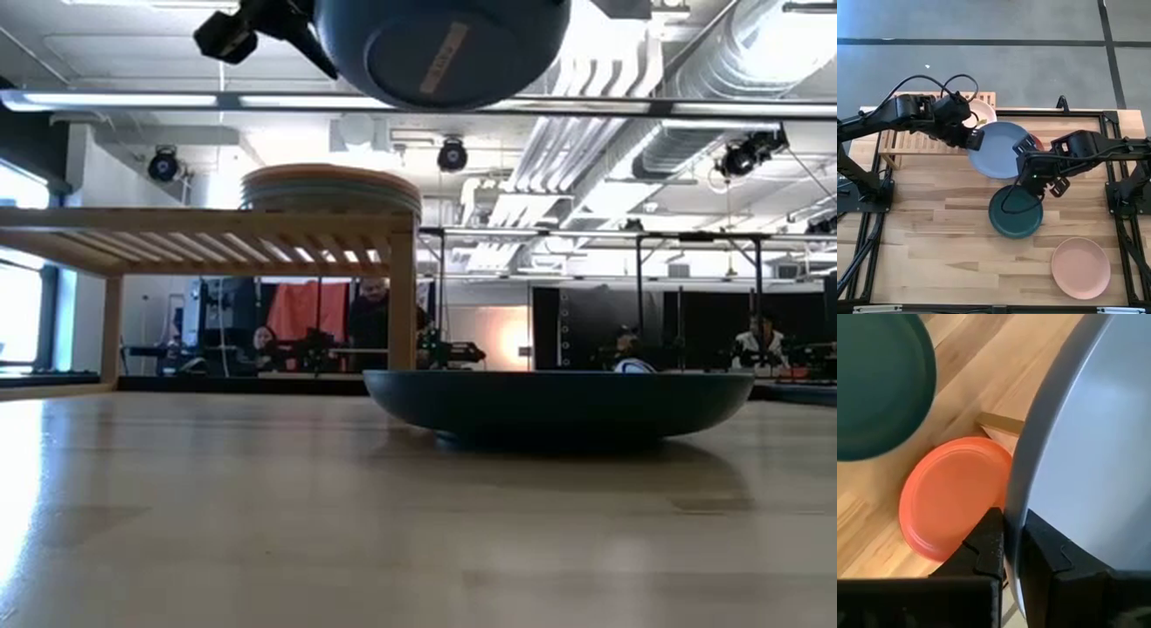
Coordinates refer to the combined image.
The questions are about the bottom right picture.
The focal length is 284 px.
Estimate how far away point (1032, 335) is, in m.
0.425
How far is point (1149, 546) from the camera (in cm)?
19.3
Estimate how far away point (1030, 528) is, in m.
0.084
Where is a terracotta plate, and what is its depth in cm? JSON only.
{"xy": [955, 495], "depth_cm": 42.8}
